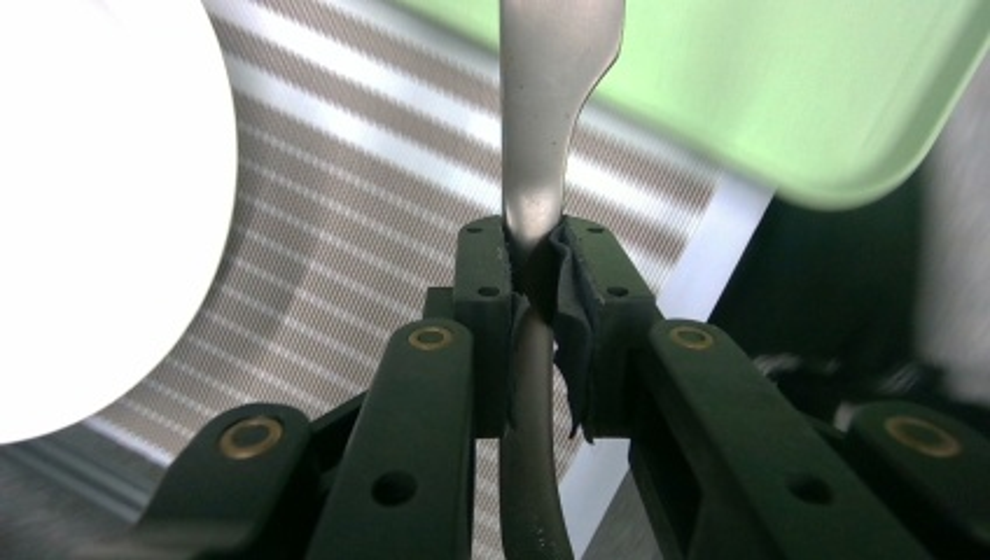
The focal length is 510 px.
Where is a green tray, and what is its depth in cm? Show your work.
Location: (806, 87)
Endpoints: (608, 103), (953, 103)
Apparent size = 953 - 608 = 345 px
Actual size ≈ 12.1 cm
Distance from the camera = focal length * actual size / apparent size = 510 * 12.1 / 345 = 17.9 cm
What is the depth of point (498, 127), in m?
0.199
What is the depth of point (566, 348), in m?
0.088
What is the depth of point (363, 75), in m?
0.200
